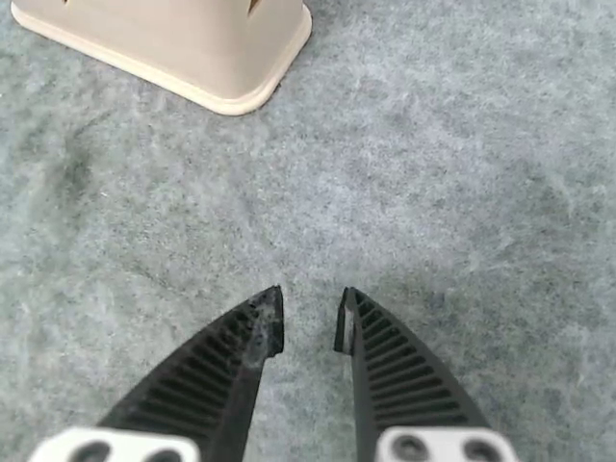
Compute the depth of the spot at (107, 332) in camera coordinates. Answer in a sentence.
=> The camera is 16.0 centimetres from the spot at (107, 332).
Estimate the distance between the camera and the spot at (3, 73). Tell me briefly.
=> Roughly 20.2 centimetres.
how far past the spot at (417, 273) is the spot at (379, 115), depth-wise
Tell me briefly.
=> Approximately 2.6 centimetres.
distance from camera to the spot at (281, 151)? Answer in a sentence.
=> The camera is 18.7 centimetres from the spot at (281, 151).
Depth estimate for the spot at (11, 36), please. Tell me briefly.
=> Estimated at 21.0 centimetres.
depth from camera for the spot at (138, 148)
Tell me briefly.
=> 18.7 centimetres or so.
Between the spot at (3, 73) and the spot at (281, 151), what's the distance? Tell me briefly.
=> Best guess: 13.8 centimetres.
